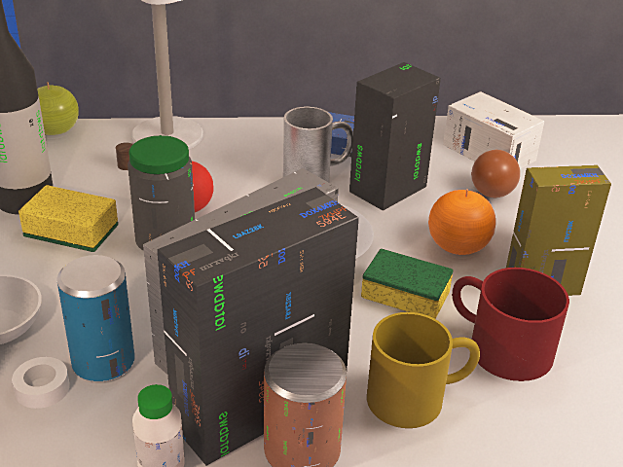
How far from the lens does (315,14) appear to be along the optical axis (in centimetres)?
160.9

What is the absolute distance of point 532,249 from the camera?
1.002m

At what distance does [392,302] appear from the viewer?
1017mm

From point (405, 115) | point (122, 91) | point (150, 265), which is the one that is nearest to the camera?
point (150, 265)

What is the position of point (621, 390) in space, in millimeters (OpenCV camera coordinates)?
(328, 167, 926)

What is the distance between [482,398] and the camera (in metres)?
0.910

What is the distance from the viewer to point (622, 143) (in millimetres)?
1364

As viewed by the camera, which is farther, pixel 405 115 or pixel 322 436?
pixel 405 115

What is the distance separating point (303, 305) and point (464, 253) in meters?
0.355

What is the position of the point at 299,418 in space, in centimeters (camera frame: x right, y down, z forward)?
(-1.1, 16.3, 76.6)

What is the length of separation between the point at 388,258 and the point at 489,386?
20.2cm

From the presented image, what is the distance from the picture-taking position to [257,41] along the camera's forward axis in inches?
64.20

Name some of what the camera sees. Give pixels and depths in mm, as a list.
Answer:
- sponge (69,218): 1079 mm
- mug (508,335): 900 mm

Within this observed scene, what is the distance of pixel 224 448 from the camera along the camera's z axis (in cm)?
82.9

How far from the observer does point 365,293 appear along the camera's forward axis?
1028 mm

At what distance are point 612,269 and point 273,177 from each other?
47.5 centimetres

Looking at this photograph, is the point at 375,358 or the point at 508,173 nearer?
the point at 375,358

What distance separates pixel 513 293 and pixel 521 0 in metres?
0.836
